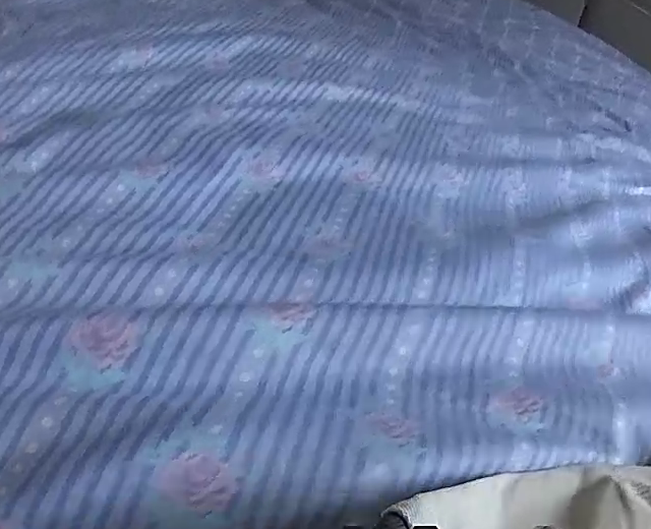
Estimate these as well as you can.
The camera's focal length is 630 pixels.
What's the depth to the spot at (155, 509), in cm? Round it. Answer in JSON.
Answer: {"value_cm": 16}
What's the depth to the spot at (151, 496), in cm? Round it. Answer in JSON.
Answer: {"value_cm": 17}
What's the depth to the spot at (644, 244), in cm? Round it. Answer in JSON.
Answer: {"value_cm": 46}
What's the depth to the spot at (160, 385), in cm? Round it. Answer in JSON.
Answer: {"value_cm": 20}
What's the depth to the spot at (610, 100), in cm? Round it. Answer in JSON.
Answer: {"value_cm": 108}
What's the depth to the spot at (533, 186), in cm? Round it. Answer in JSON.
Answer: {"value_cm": 46}
